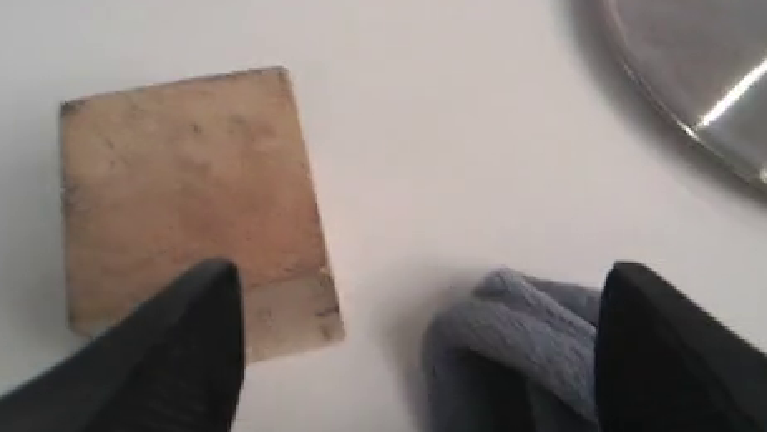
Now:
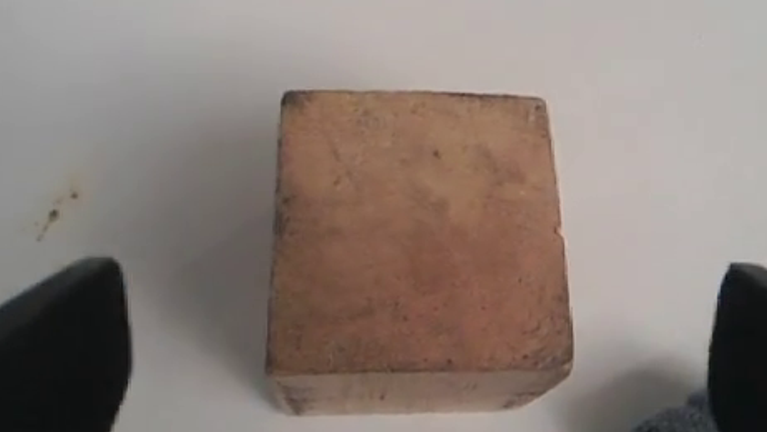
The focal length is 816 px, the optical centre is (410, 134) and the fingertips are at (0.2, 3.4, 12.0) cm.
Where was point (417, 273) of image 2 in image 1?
[188, 224]
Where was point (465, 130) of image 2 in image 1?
[219, 104]
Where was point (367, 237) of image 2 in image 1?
[142, 205]
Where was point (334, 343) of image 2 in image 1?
[125, 291]
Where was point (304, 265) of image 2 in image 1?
[91, 236]
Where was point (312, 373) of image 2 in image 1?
[109, 317]
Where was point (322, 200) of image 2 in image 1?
[101, 183]
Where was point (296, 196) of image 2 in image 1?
[78, 185]
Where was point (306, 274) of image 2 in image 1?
[94, 243]
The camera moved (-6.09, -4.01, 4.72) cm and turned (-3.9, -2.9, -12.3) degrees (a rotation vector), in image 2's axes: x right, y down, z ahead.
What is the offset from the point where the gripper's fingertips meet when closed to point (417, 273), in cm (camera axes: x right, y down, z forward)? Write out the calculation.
Same point in image 1: (188, 224)
Lens distortion: small
Corrected for the turn = (188, 224) rotated by (3.9, 2.9, 12.3) degrees = (224, 124)
Shift in x = 224 - 417 = -193 px
Pixels from centre = 224 - 410 = -186 px
Depth = (focal length * move right - pixels from centre * move ahead) / shift = (816 * (-6.09) - (-186) * 4.72) / (-193) = (-4969.44 - (-877.92)) / (-193) = -4091.52 / (-193) = 21.2 cm
Right of the camera = (x - centre x) * depth / focal length = (417 - 410) * 21.2 / 816 = 0.2 cm
Down from the camera = (y - centre y) * depth / focal length = (273 - 134) * 21.2 / 816 = 3.6 cm
Offset = (right, down, depth) - fingertips = (0.2, 3.6, 21.2) - (0.2, 3.4, 12.0) = (0.0, 0.2, 9.2) cm
Between the fingers? no
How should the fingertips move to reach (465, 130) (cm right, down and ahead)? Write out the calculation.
Same point in image 1: (219, 104)
Lens distortion: small
Corrected for the turn = (219, 104) rotated by (3.9, 2.9, 12.3) degrees = (277, 14)
Shift in x = 277 - 465 = -188 px
Pixels from centre = 277 - 410 = -133 px
Depth = (focal length * move right - pixels from centre * move ahead) / shift = (816 * (-6.09) - (-133) * 4.72) / (-188) = (-4969.44 - (-627.76)) / (-188) = -4341.68 / (-188) = 23.1 cm
Right of the camera = (x - centre x) * depth / focal length = (465 - 410) * 23.1 / 816 = 1.6 cm
Down from the camera = (y - centre y) * depth / focal length = (130 - 134) * 23.1 / 816 = -0.1 cm
Offset = (right, down, depth) - fingertips = (1.6, -0.1, 23.1) - (0.2, 3.4, 12.0) = (1.4, -3.5, 11.1) cm
Between the fingers? no
